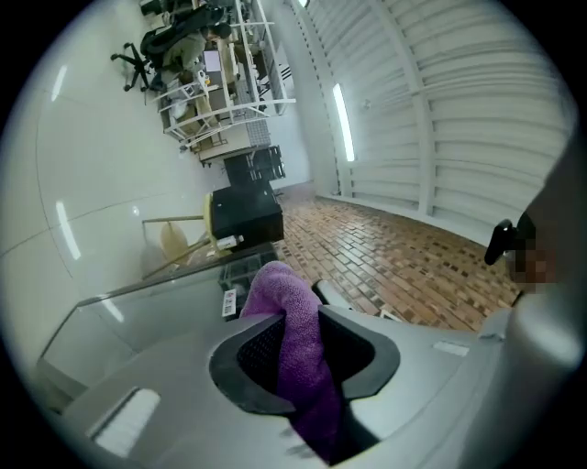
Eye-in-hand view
Between point (342, 203) and point (265, 297), which is at greater depth?
I think point (342, 203).

Identify the one closer to the camera: point (319, 356) or point (243, 194).
The closer one is point (319, 356).

If I'm looking through this camera, how far away is point (283, 114)?
Its depth is about 2119 millimeters.

From this vantage point, how far off is point (371, 281)?
It's roughly 683 millimeters from the lens.

